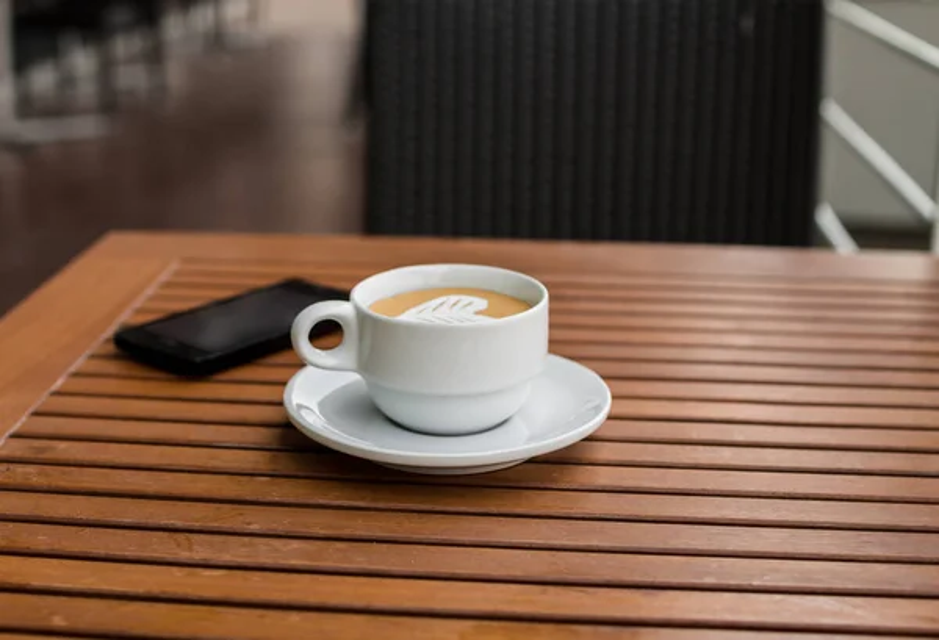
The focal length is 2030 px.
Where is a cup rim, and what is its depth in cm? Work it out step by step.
Position in the image: (451, 326)
Opposite edges: (349, 299), (548, 296)
Size in the image = sqrt((548 - 349)^2 + (299 - 296)^2) = 199 px
Physical size: about 8.8 cm
Distance from the camera = focal length * physical size / size in the image = 2030 * 8.8 / 199 = 89.8 cm
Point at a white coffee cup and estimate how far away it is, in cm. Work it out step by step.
Position in the image: (435, 352)
Opposite edges: (291, 337), (545, 359)
Size in the image = sqrt((545 - 291)^2 + (359 - 337)^2) = 255 px
Physical size: about 11.2 cm
Distance from the camera = focal length * physical size / size in the image = 2030 * 11.2 / 255 = 89.2 cm
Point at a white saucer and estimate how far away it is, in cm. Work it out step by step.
Position in the image: (449, 456)
Opposite edges: (293, 421), (606, 415)
Size in the image = sqrt((606 - 293)^2 + (421 - 415)^2) = 313 px
Physical size: about 14.1 cm
Distance from the camera = focal length * physical size / size in the image = 2030 * 14.1 / 313 = 91.4 cm
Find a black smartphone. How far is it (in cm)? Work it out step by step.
Position in the image: (224, 329)
Opposite edges: (127, 354), (346, 294)
Size in the image = sqrt((346 - 127)^2 + (354 - 294)^2) = 227 px
Physical size: about 11.7 cm
Distance from the camera = focal length * physical size / size in the image = 2030 * 11.7 / 227 = 104.6 cm
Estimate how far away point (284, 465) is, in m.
0.895
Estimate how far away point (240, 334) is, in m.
1.043
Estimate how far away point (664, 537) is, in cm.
83.2
